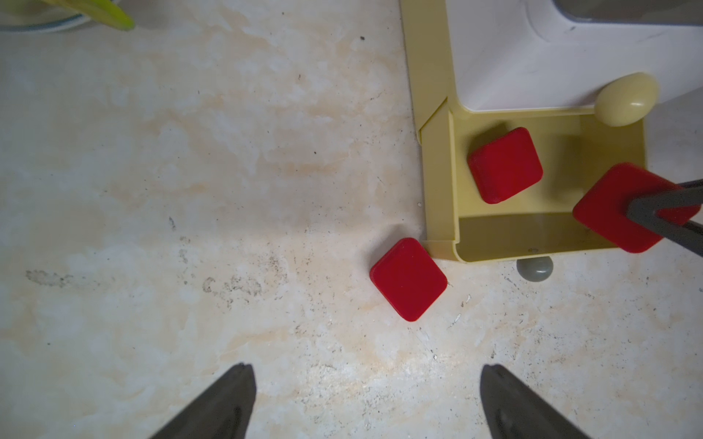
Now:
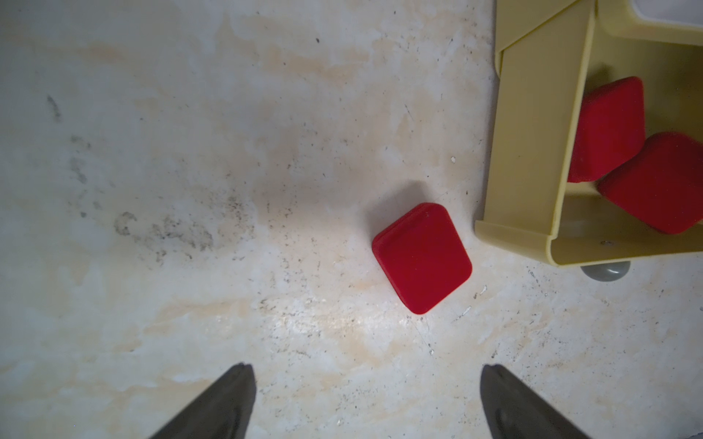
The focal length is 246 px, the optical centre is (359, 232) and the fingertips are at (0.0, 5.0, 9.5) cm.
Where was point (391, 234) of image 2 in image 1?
[379, 264]
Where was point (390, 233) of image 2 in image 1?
[379, 264]
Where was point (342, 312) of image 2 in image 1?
[355, 329]
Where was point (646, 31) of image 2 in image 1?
[482, 115]
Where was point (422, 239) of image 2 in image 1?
[402, 264]
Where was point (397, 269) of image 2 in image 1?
[388, 289]
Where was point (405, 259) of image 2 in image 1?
[393, 280]
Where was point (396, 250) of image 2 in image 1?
[384, 275]
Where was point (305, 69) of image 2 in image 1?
[309, 170]
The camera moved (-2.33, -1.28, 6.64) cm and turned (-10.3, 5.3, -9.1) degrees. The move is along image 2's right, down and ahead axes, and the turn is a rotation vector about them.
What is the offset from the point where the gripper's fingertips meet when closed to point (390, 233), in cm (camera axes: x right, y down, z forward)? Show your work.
In image 1: (379, 264)
Lens distortion: small
Corrected for the turn = (379, 264) rotated by (10.3, -5.3, 9.1) degrees = (354, 221)
Shift in x = 354 − 390 = -36 px
Pixels from centre = 354 − 359 = -5 px
Depth = (focal length × move right − pixels from centre × move ahead) ÷ shift = (246 × (-2.33) − (-5) × 6.64) ÷ (-36) = (-573.18 − (-33.2)) ÷ (-36) = -539.98 ÷ (-36) = 15.0 cm
Right of the camera = (x − centre x) × depth ÷ focal length = (390 − 359) × 15.0 ÷ 246 = 1.9 cm
Down from the camera = (y − centre y) × depth ÷ focal length = (233 − 232) × 15.0 ÷ 246 = 0.1 cm
Offset = (right, down, depth) − fingertips = (1.9, 0.1, 15.0) − (0.0, 5.0, 9.5) = (1.9, -4.9, 5.5) cm
Between the fingers? no
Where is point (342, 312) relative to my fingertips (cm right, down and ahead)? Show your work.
In image 1: (355, 329)
Lens distortion: small, but non-square pixels can throw off triangulation
Depth ≈ 17.5 cm
Right of the camera ≈ -1.3 cm
Down from the camera ≈ 5.3 cm
Offset = (right, down, depth) − fingertips = (-1.3, 5.3, 17.5) − (0.0, 5.0, 9.5) = (-1.3, 0.3, 8.0) cm
Between the fingers? no
